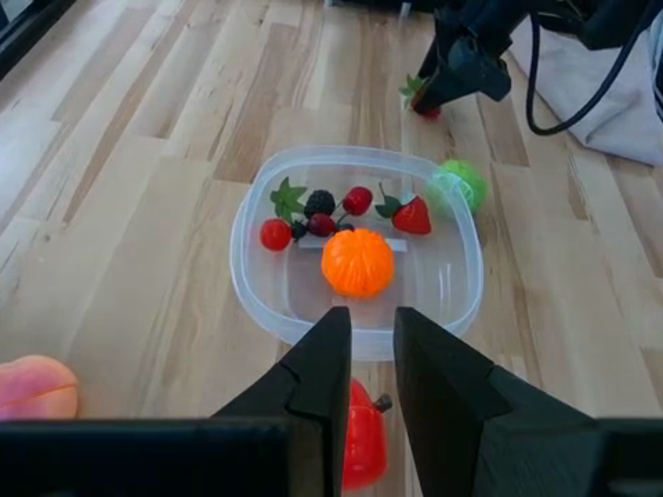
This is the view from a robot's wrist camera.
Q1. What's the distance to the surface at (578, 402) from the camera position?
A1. Close to 30.3 centimeters.

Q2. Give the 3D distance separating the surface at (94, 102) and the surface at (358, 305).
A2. approx 33.7 centimeters

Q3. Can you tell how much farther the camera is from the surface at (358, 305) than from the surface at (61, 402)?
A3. About 8.3 centimeters further away.

